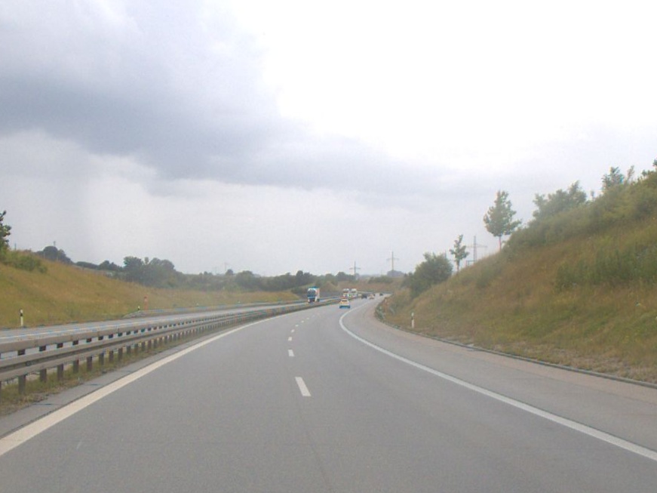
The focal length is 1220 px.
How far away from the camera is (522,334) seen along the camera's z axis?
48910 millimetres

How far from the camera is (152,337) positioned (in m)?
40.2

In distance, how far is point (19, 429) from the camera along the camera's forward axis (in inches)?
576

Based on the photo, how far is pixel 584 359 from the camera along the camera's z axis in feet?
115

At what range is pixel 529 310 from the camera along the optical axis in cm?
5764

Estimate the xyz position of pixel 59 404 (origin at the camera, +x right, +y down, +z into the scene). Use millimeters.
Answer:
(-4186, 2330, 18759)

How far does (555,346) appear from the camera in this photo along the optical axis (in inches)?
1604

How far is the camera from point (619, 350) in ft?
115

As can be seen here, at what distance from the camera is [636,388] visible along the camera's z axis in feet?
82.6

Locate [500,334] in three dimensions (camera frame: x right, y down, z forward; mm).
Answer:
(7226, 3534, 51185)

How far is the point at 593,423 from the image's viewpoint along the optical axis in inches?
672
